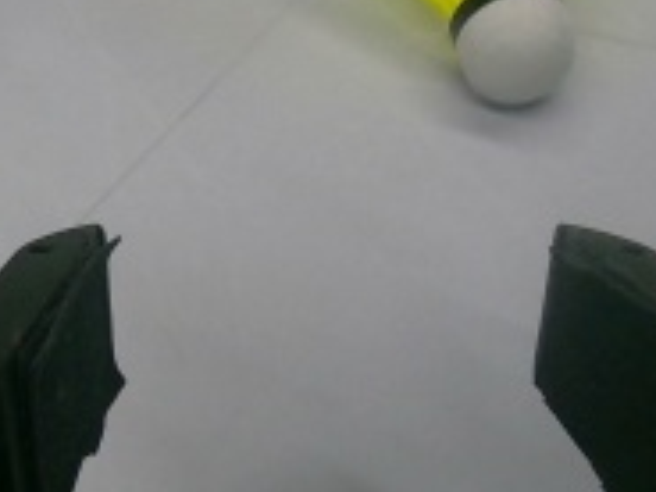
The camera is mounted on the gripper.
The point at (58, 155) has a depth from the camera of 7.5 inches.
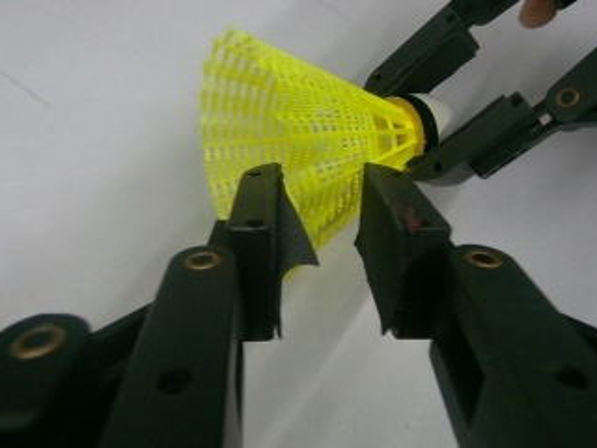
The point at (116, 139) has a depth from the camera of 6.1 inches.
